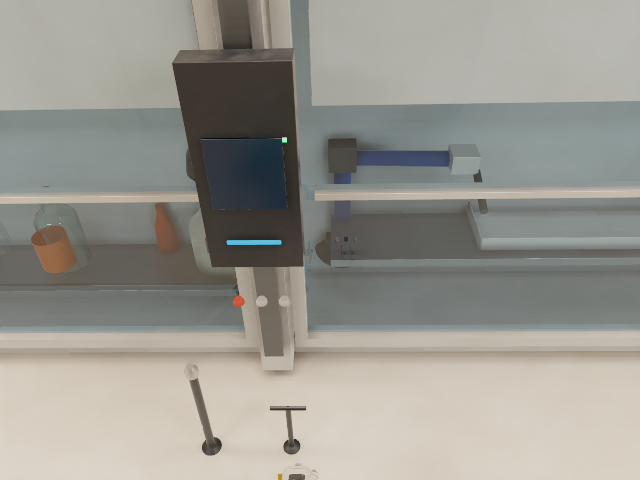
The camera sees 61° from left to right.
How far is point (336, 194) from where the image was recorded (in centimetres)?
143.9

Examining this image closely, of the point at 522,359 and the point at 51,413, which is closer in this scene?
the point at 51,413

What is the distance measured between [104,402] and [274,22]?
130.3 cm

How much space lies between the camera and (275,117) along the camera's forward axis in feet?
3.579

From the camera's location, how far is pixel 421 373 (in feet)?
5.926

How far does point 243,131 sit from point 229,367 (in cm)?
99.7

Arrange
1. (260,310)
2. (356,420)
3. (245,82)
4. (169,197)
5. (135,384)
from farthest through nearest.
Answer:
(135,384) > (356,420) > (260,310) > (169,197) > (245,82)

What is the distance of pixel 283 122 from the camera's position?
1.097 meters

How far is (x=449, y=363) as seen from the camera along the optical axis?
1836mm

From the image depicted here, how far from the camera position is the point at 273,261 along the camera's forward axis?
1.332 meters

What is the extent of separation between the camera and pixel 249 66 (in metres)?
1.026

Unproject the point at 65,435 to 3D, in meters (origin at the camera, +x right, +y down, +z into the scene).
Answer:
(-0.781, 0.600, 1.656)

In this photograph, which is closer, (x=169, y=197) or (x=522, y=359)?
(x=169, y=197)

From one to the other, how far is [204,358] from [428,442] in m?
0.797

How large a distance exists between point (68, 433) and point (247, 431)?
1.813ft

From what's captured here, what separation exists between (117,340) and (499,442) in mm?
1251

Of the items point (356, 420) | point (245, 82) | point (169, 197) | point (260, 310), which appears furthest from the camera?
point (356, 420)

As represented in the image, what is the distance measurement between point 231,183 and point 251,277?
42.0cm

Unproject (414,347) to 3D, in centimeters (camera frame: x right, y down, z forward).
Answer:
(32.7, 37.2, 186.6)

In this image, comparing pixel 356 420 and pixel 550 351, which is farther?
pixel 550 351

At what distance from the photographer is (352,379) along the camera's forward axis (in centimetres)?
179.4

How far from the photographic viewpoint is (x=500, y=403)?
170.9cm

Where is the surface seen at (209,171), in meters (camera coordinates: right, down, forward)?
(-0.239, -0.148, 1.167)
